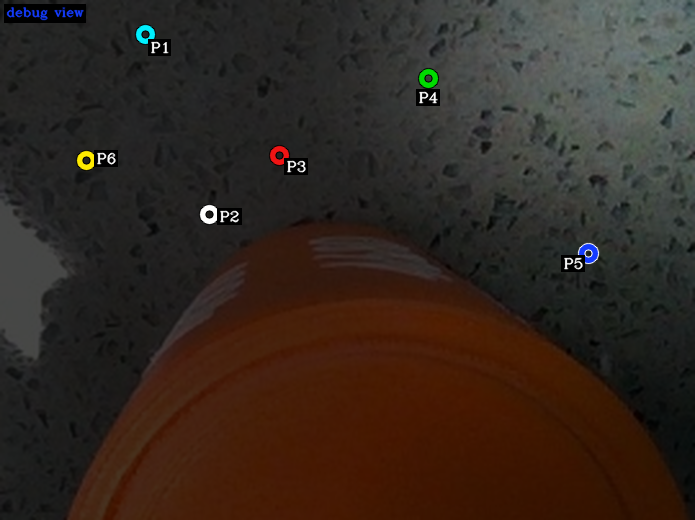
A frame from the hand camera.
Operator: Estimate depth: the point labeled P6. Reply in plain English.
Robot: Close to 0.144 m.
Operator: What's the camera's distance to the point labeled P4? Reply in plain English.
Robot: Maybe 0.146 m.
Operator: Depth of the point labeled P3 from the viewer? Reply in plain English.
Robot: Estimated at 0.146 m.
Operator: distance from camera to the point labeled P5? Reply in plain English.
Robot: Close to 0.150 m.
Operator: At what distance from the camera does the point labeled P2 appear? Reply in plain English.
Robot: Roughly 0.146 m from the viewpoint.
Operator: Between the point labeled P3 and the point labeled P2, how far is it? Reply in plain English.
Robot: About 0.013 m, straight-line.
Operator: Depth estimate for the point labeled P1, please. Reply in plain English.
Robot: It's roughly 0.143 m from the lens.
